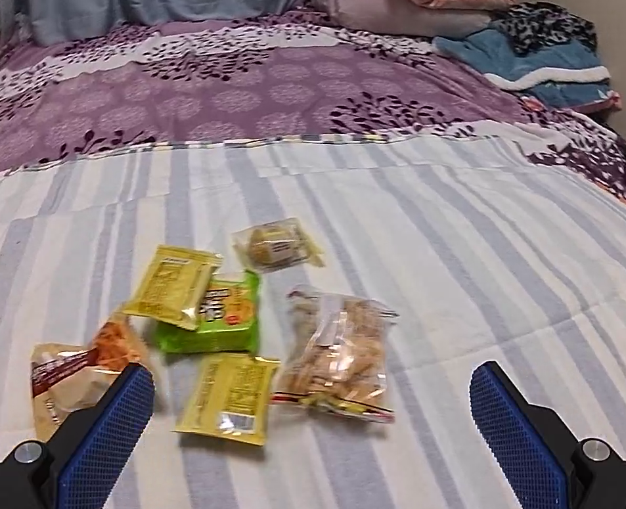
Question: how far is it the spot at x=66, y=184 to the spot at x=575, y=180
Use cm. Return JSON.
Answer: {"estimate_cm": 78.9}

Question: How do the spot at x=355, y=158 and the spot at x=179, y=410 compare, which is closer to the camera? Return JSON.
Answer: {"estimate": "spot at x=179, y=410"}

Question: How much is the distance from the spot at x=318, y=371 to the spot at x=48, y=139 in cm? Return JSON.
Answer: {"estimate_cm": 67.5}

